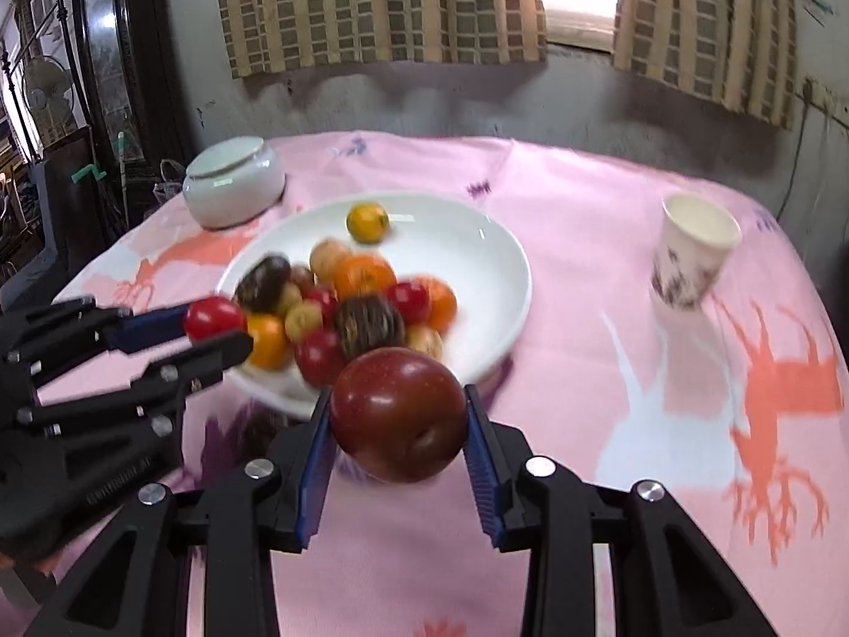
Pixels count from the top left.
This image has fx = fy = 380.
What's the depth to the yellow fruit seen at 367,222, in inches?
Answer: roughly 13.4 in
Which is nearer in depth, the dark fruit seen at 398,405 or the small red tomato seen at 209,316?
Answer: the dark fruit
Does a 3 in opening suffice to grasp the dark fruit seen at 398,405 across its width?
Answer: yes
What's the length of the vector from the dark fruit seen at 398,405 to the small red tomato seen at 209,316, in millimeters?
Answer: roughly 109 mm
